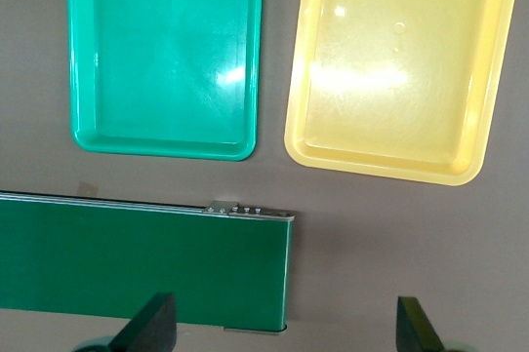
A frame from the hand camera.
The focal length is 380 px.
1. To grab the yellow tray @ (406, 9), do I steer left or right? Reply in plain English.
I'm going with right.
2. Teleop check — nudging the hand 0.5 m forward, would it still be short of the yellow tray? True or false?
False.
3. Given the wrist camera frame, should the end effector be moved up or down to point directly at the yellow tray? Reply in plain English.
The gripper should go up.
